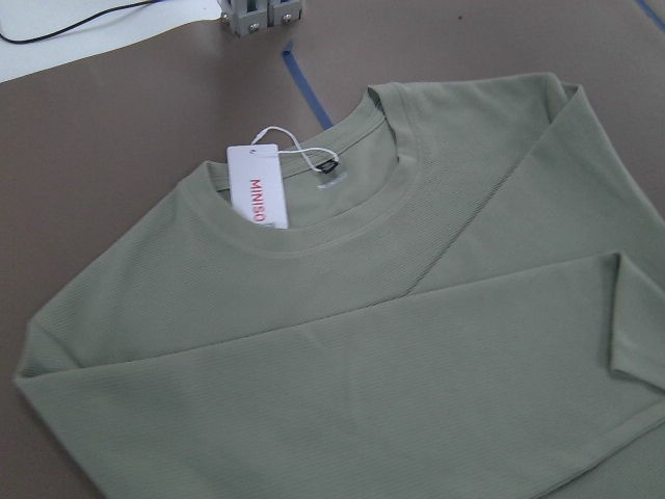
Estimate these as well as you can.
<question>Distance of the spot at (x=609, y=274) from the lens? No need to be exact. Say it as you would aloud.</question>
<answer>Thirty-nine centimetres.</answer>
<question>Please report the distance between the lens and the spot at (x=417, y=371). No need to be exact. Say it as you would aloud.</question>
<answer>Thirty-four centimetres.</answer>
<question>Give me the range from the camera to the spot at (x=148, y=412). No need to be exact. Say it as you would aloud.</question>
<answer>Thirty-one centimetres.</answer>
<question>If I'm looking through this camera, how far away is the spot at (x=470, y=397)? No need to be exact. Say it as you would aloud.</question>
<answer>Thirty-four centimetres.</answer>
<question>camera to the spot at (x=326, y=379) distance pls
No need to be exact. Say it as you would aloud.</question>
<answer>Thirty-three centimetres.</answer>
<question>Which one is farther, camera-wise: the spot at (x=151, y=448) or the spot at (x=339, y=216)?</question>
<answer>The spot at (x=339, y=216).</answer>
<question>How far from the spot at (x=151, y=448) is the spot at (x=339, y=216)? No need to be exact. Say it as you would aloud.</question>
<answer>Twenty-one centimetres.</answer>
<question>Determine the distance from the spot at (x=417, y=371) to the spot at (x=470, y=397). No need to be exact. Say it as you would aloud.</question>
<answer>Four centimetres.</answer>
